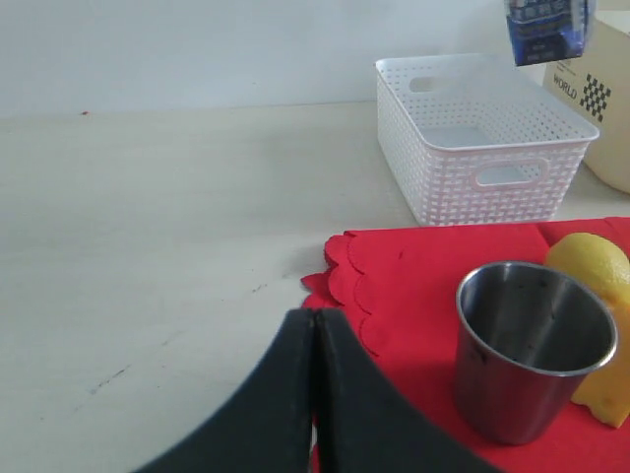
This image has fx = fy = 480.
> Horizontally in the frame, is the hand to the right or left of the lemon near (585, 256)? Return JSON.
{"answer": "left"}
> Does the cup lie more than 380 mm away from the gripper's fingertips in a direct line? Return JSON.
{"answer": false}
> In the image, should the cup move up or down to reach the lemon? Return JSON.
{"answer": "up"}
